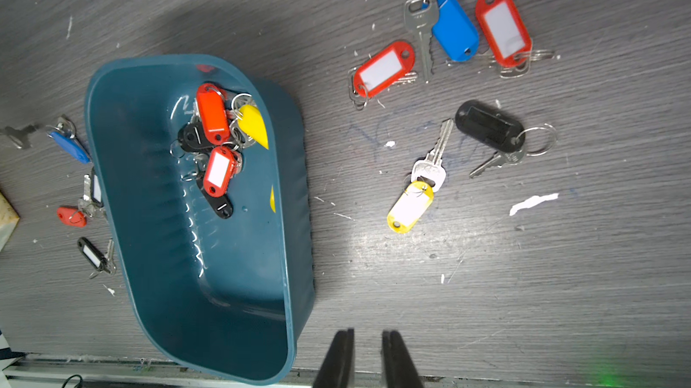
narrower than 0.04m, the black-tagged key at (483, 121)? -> yes
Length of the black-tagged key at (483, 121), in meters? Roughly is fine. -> 0.05m
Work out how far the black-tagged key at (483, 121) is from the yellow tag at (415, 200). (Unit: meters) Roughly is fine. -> 0.08m
